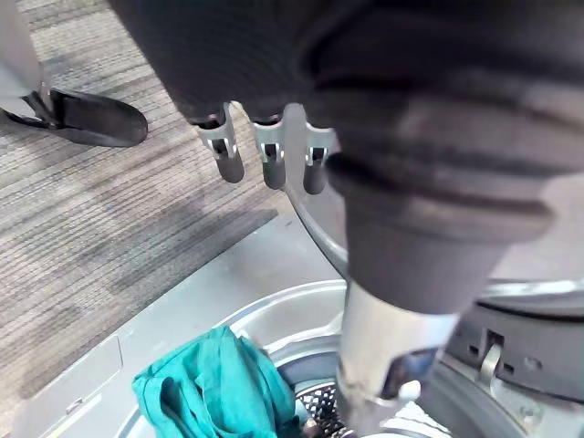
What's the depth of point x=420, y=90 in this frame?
58 mm.
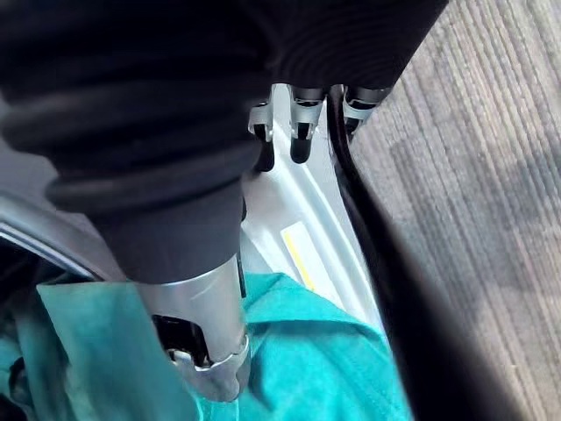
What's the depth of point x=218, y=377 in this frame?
72 mm.
